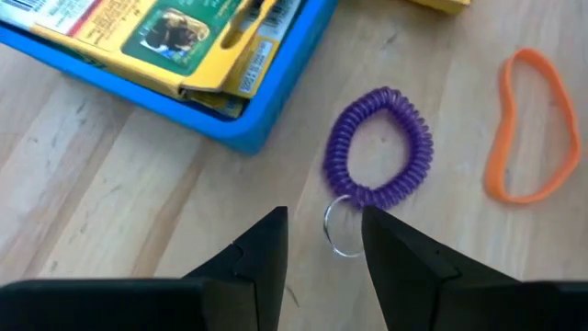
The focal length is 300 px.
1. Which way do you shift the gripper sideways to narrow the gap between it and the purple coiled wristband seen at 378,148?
right
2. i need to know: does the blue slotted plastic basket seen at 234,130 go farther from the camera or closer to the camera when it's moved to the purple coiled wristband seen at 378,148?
farther
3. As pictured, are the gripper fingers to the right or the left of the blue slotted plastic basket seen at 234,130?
right
